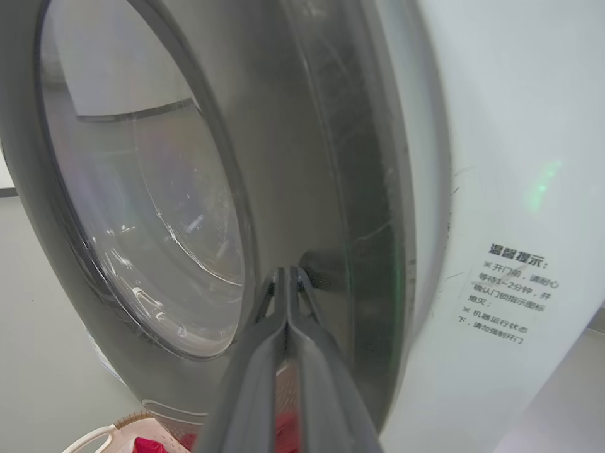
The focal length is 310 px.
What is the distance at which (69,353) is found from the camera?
1.986ft

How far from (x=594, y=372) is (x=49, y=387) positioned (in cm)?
112.6

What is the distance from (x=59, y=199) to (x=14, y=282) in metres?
0.747

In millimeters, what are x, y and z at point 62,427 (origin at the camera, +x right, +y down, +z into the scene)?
(-407, 344, 477)

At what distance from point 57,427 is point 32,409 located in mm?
71

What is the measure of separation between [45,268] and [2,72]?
2.696 ft

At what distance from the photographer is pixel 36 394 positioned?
520mm

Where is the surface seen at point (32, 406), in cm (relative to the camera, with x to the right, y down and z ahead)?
(-48.6, 32.7, 49.9)

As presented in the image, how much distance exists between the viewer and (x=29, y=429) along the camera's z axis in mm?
466

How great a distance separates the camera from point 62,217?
0.291 m

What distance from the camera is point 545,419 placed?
1.953 feet

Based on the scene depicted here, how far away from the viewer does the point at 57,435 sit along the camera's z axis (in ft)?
1.530

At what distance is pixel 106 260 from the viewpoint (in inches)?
12.15

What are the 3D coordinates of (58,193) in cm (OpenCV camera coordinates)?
(-24.2, -3.3, 28.2)

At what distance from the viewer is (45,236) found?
0.976 feet

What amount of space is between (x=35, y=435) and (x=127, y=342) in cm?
37.8

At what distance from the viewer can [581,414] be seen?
0.612 m
